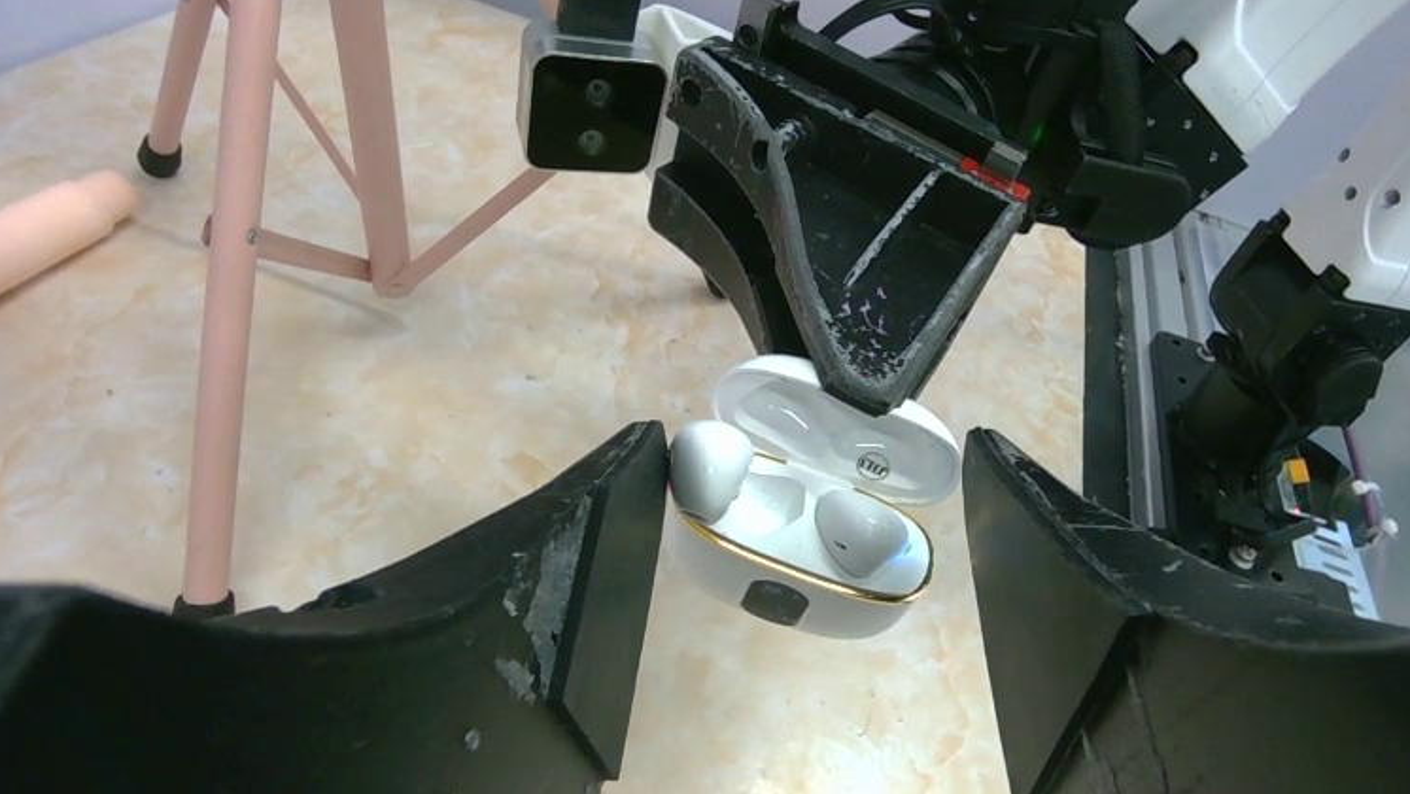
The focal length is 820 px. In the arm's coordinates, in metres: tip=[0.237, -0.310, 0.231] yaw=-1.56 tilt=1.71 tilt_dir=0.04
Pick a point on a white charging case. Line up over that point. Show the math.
White charging case: at (753, 556)
Spot straight below the gripper: (797, 489)
Offset right in the image ≈ -0.007 m
Offset up in the image ≈ -0.012 m
Image right, in the arm's axes = (cos(yaw), sin(yaw)) = (cos(-1.56), sin(-1.56)) = (0.011, -1.000)
Image up, in the arm's axes = (-sin(yaw), cos(yaw)) = (1.000, 0.011)
Move = offset right × image right + offset up × image up = -0.007 × (0.011, -1.000) + (-0.012) × (1.000, 0.011) = (-0.012, 0.007) m
Goal = tip + move = (0.237, -0.310) + (-0.012, 0.007) = (0.225, -0.303) m
Length of the move = √((-0.012)² + 0.007²) = 0.014 m
Lined up before moving (within 0.02 m)? 0.014 < 0.02, so yes
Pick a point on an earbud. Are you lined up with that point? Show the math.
Earbud: at (859, 522)
Spot straight below the gripper: (797, 489)
Offset right in the image ≈ 0.012 m
Offset up in the image ≈ -0.005 m
Image right, in the arm's axes = (cos(yaw), sin(yaw)) = (cos(-1.56), sin(-1.56)) = (0.011, -1.000)
Image up, in the arm's axes = (-sin(yaw), cos(yaw)) = (1.000, 0.011)
Move = offset right × image right + offset up × image up = 0.012 × (0.011, -1.000) + (-0.005) × (1.000, 0.011) = (-0.005, -0.012) m
Goal = tip + move = (0.237, -0.310) + (-0.005, -0.012) = (0.232, -0.322) m
Length of the move = √((-0.005)² + (-0.012)²) = 0.013 m
Lined up (within 0.02 m)? 0.013 < 0.02, so yes
